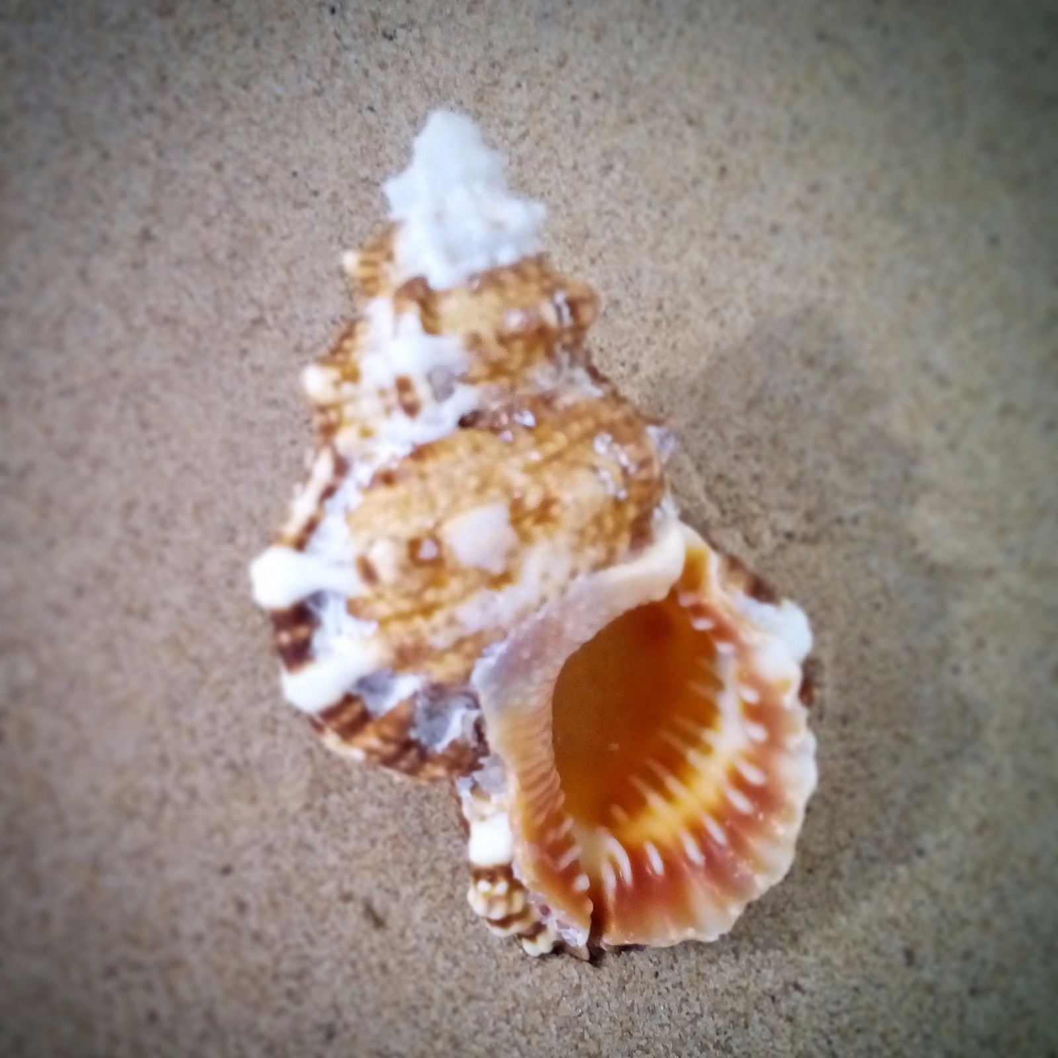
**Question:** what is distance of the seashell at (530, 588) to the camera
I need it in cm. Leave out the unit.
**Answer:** 9.5

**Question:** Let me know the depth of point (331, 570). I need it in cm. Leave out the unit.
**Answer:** 9.3

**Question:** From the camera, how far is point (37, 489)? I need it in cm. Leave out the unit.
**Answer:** 10.9

